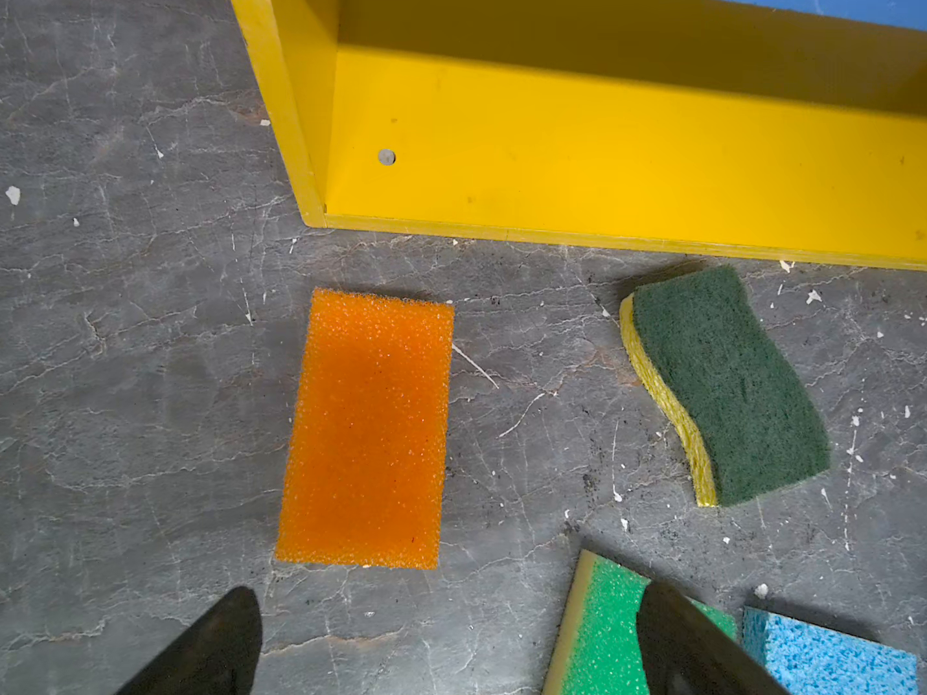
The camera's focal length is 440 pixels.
1. how wide would u say the orange sponge at (363, 481) is
In centimeters, please. Tell me briefly.
Roughly 6.7 centimeters.
2. Need depth of the orange sponge at (363, 481) from the camera. In centimeters, please. Tell me briefly.
Maybe 18.8 centimeters.
3. I'd like the distance from the camera to the blue sponge at (851, 678). In centimeters, please. Tell me briefly.
Maybe 19.7 centimeters.
4. Estimate the real-world distance between the orange sponge at (363, 481) and the blue sponge at (851, 678). In centimeters, please. Tell me briefly.
That's roughly 23.6 centimeters.
